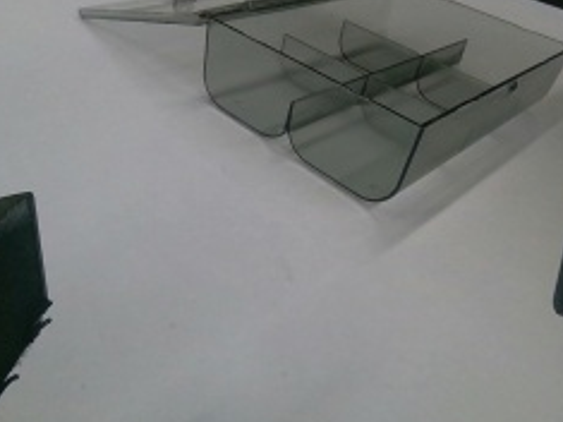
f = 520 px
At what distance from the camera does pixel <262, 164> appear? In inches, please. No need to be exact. 9
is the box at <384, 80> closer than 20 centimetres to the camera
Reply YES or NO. NO
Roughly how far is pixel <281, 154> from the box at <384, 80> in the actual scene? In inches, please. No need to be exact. 3
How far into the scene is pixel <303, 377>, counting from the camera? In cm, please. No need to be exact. 16
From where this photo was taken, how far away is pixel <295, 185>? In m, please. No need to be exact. 0.23
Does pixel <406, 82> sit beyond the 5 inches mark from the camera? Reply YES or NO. YES
